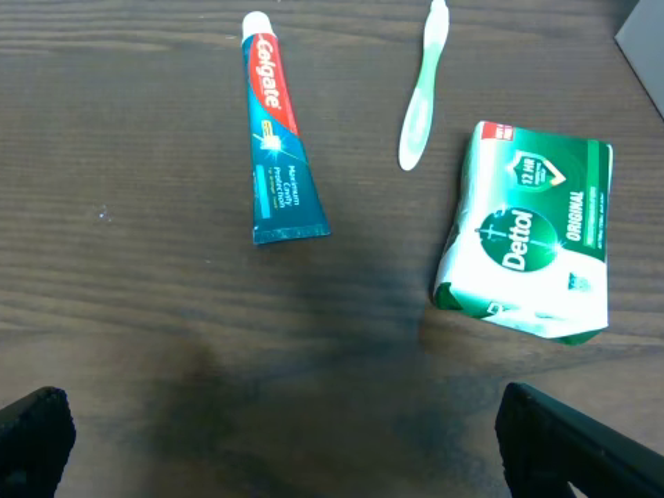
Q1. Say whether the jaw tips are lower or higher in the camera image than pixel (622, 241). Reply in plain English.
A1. In the camera image, the jaw tips appear lower than pixel (622, 241).

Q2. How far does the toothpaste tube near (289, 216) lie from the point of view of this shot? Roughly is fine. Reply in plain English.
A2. 20 centimetres from the camera.

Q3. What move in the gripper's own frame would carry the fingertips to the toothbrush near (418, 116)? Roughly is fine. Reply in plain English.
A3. 7 centimetres right, 3 centimetres up and 16 centimetres forward, gripper frame.

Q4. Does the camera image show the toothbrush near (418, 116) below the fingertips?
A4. No.

